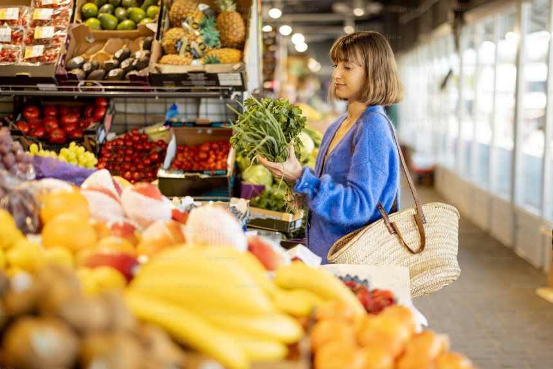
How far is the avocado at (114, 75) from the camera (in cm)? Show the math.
Edge pixels: (106, 75), (124, 75)
Physical span ~ 11.9 cm
Span in the image = 124 - 106 = 18 px
Focal length ~ 520 px
Depth = focal length * physical span / span in the image = 520 * 11.9 / 18 = 343.8 cm
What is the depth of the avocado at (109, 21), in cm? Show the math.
Edge pixels: (98, 19), (117, 19)
Physical span ~ 13.9 cm
Span in the image = 117 - 98 = 19 px
Depth = focal length * physical span / span in the image = 520 * 13.9 / 19 = 380.4 cm
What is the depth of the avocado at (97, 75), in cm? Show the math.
Edge pixels: (88, 75), (105, 75)
Physical span ~ 11.5 cm
Span in the image = 105 - 88 = 17 px
Depth = focal length * physical span / span in the image = 520 * 11.5 / 17 = 351.8 cm
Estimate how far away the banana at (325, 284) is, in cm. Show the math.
Edge pixels: (275, 278), (365, 310)
Physical span ~ 22.1 cm
Span in the image = sqrt((365 - 275)**2 + (310 - 278)**2) = 96 px
Depth = focal length * physical span / span in the image = 520 * 22.1 / 96 = 119.7 cm
